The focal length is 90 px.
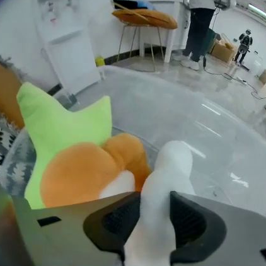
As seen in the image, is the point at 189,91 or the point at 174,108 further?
the point at 189,91

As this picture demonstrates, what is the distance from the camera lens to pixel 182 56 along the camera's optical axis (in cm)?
113.8

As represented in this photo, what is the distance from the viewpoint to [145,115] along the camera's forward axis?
570mm

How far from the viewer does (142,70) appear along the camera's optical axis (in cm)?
95.4

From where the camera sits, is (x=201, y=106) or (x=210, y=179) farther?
(x=201, y=106)

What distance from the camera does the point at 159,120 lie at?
541 millimetres

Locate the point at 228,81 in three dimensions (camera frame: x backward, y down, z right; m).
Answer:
(-0.896, -0.825, 1.316)

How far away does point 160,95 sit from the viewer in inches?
26.55

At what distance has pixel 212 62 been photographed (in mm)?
1409

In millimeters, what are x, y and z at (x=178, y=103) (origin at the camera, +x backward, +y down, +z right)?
(-612, -214, 309)

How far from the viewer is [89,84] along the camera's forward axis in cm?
81.1

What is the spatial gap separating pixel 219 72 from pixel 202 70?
1.474 ft

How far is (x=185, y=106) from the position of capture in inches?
23.30

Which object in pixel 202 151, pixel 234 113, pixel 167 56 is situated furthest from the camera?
pixel 167 56

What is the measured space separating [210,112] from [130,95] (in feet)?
1.97

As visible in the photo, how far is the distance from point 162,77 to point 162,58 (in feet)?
2.22

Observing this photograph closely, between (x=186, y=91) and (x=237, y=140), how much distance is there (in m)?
0.55

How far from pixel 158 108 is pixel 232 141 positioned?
0.54 metres

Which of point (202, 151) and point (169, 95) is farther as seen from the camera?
point (169, 95)

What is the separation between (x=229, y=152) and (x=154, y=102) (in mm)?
579

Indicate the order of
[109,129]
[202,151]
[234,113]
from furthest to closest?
1. [234,113]
2. [202,151]
3. [109,129]

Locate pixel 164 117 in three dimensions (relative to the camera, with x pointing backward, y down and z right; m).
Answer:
(-0.549, -0.095, 0.182)

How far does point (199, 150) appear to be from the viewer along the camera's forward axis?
1.341 feet
